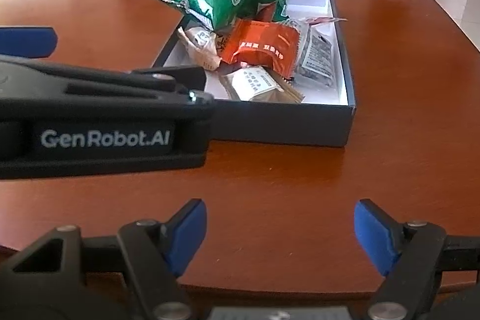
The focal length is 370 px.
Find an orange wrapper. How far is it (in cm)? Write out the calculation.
Pixel: (270, 46)
Edges: (229, 37), (297, 54)
Span in pixels = sqrt((297 - 229)**2 + (54 - 37)**2) = 70 px
True span ~ 6.6 cm
Distance = focal length * true span / span in pixels = 370 * 6.6 / 70 = 34.9 cm
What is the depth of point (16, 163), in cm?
7.2
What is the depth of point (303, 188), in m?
0.27
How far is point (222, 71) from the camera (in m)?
0.35
